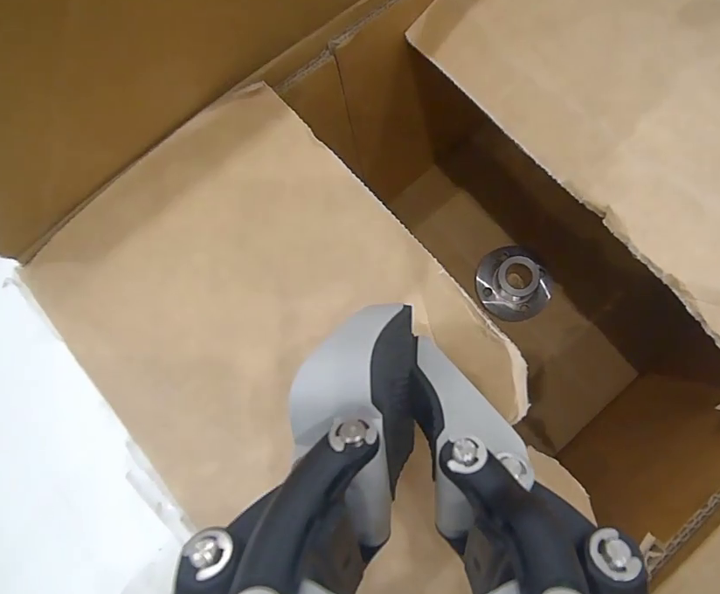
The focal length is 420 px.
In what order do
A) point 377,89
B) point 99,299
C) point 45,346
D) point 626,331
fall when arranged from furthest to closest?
1. point 45,346
2. point 626,331
3. point 377,89
4. point 99,299

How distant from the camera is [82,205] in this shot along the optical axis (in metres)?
0.176

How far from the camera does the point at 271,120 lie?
174 millimetres

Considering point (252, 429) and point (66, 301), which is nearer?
point (252, 429)

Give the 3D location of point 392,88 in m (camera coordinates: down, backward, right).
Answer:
(-0.112, -0.235, 0.018)

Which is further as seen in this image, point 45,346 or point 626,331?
point 45,346

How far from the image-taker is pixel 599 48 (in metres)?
0.174

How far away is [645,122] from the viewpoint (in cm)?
16.2

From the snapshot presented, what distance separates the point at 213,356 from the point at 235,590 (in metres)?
0.099

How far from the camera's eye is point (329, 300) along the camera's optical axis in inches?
5.95

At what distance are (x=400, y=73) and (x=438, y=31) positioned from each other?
0.034 meters

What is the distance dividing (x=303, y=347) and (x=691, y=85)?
0.191 m

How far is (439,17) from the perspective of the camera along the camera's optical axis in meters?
0.200

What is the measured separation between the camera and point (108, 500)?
11.85 inches

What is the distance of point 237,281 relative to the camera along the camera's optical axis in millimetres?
158

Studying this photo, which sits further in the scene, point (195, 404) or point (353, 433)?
point (195, 404)

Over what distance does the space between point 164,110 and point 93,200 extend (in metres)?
0.044

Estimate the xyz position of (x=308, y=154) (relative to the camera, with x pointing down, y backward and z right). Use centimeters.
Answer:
(-5.4, -16.8, -1.9)

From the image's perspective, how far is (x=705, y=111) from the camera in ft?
0.518

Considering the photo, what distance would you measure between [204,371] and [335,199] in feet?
0.255

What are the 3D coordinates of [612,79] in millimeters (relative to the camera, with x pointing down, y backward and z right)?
(-92, -169, 105)

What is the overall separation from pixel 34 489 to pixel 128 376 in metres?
0.248

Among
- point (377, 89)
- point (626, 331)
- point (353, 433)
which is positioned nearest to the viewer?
point (353, 433)
